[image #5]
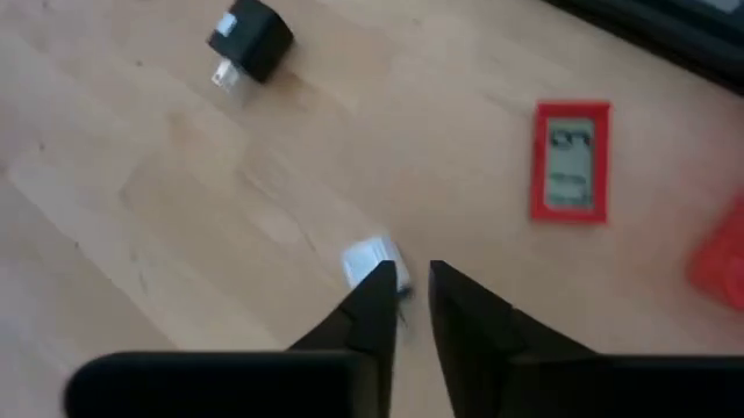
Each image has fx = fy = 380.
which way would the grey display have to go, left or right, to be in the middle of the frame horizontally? Left.
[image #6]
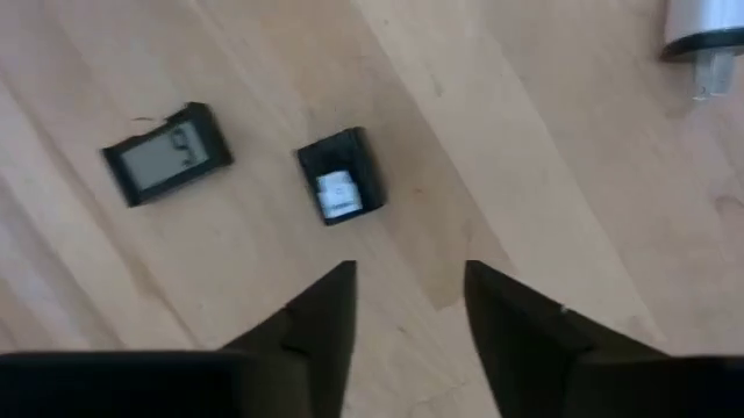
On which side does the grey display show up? Left.
